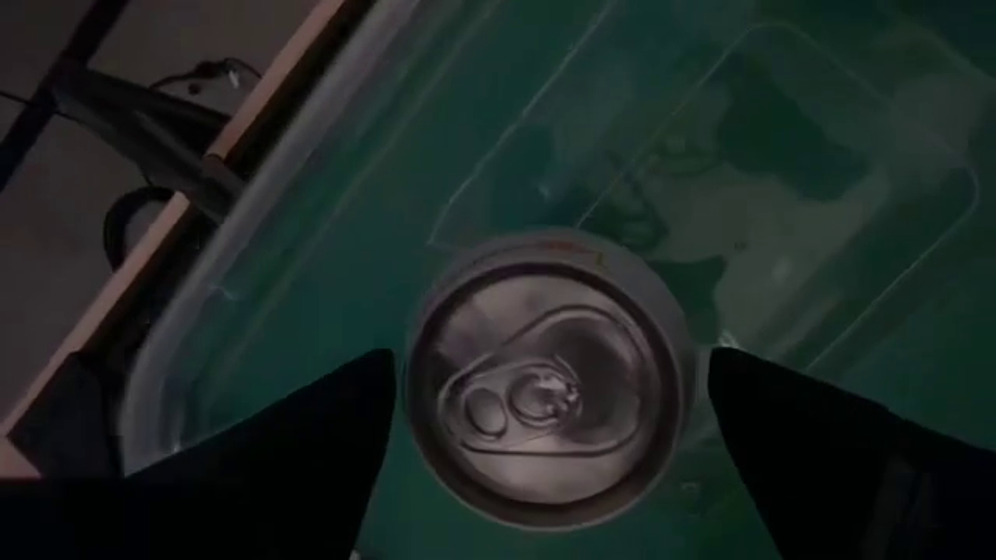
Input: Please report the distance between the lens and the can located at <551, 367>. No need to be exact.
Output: 10 centimeters
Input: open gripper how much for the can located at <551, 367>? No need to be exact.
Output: 6 centimeters
